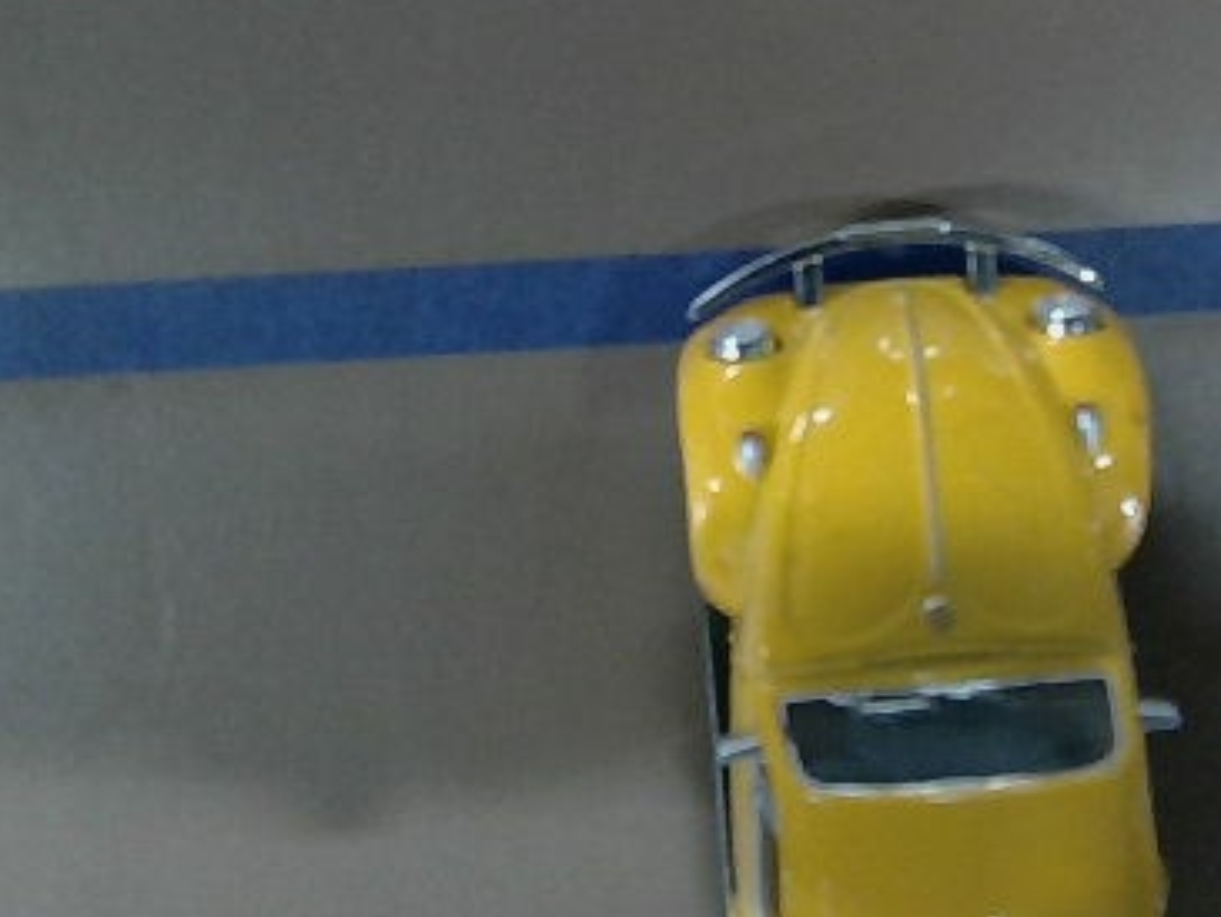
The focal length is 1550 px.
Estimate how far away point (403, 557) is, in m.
0.18
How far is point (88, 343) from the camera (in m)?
0.18
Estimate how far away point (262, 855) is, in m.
0.19
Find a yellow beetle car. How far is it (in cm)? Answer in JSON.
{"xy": [918, 436], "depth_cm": 15.1}
